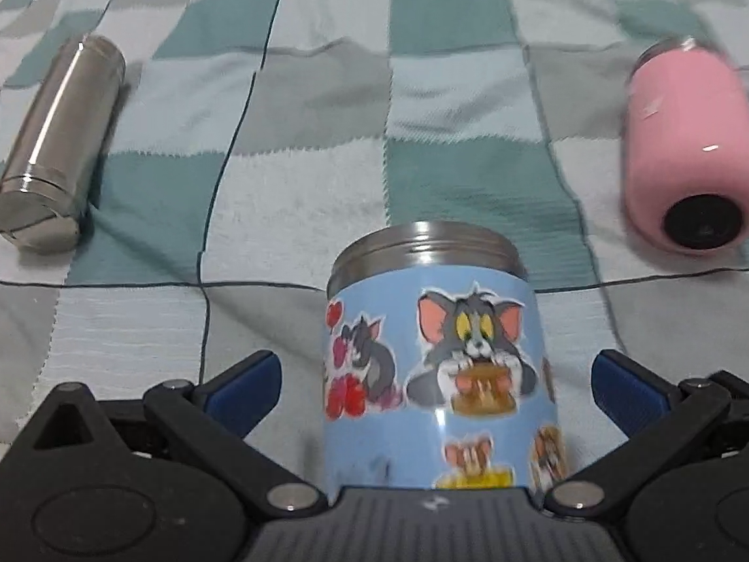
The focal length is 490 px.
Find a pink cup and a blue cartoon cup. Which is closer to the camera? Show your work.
Pink cup: at (699, 182), depth ≈ 20.2 cm
Blue cartoon cup: at (438, 377), depth ≈ 13.1 cm
Compare the depths: 13.1 < 20.2
Answer: blue cartoon cup
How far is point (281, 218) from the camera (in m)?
0.247
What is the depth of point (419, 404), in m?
0.127
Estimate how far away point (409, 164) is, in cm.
27.1
